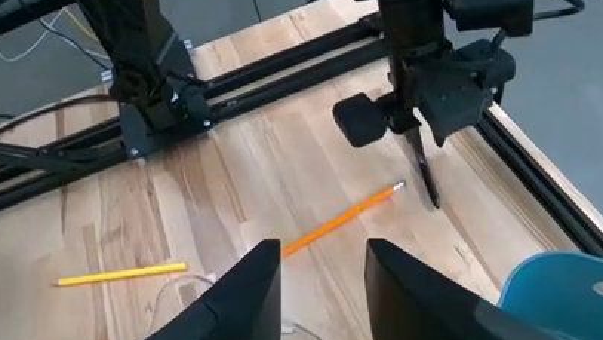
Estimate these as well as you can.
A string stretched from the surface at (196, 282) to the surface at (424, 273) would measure 49.3 centimetres.
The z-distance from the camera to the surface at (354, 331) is 48.7 centimetres.
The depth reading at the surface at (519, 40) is 201.0 centimetres.
